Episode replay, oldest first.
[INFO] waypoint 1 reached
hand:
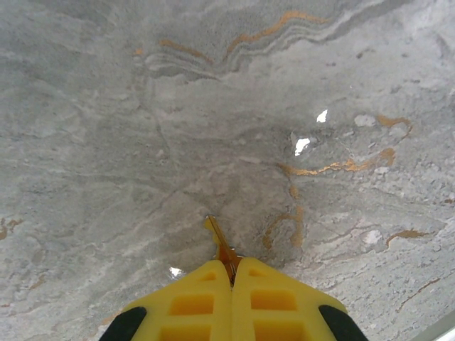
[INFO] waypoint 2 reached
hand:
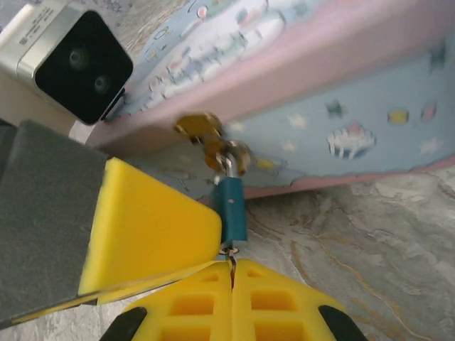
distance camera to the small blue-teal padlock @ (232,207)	3.7 inches
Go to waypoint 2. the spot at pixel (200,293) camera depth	2.8 inches
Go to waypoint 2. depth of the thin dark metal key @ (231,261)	3.6 inches
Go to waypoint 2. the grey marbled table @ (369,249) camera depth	5.0 inches
